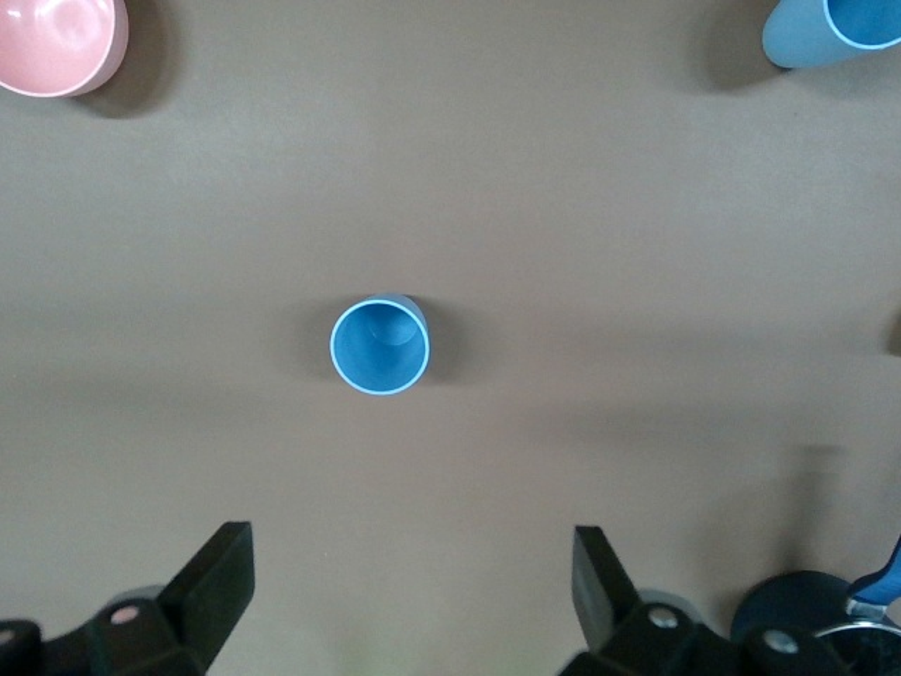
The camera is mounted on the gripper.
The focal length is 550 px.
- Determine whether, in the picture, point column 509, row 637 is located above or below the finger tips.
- Point column 509, row 637 appears below the finger tips in the picture.
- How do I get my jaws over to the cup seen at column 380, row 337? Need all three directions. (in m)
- 0.057 meters to the left, 0.020 meters up and 0.372 meters forward to get there.
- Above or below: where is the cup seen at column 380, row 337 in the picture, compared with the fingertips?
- In the picture, the cup seen at column 380, row 337 is above the fingertips.
